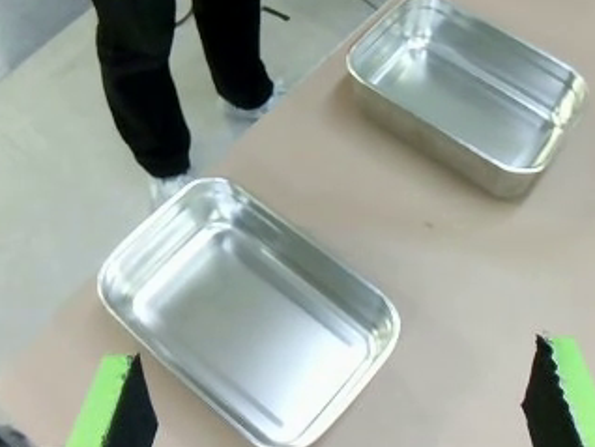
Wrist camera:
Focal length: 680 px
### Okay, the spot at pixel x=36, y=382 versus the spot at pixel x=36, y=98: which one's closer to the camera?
the spot at pixel x=36, y=382

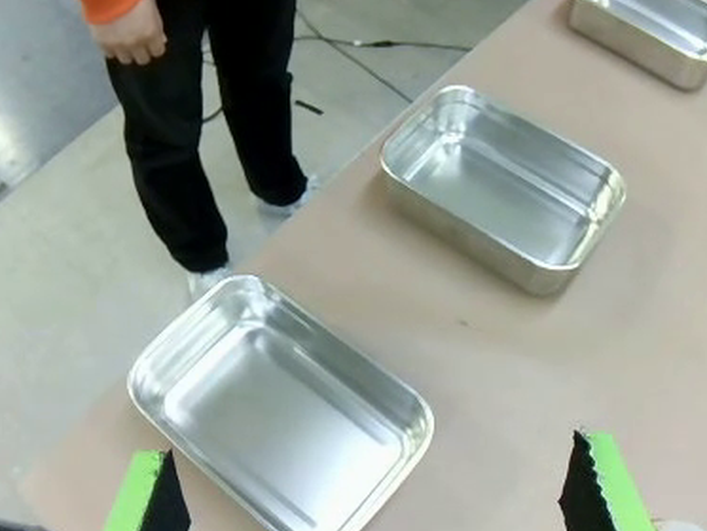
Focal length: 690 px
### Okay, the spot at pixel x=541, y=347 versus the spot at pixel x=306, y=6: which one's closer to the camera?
the spot at pixel x=541, y=347

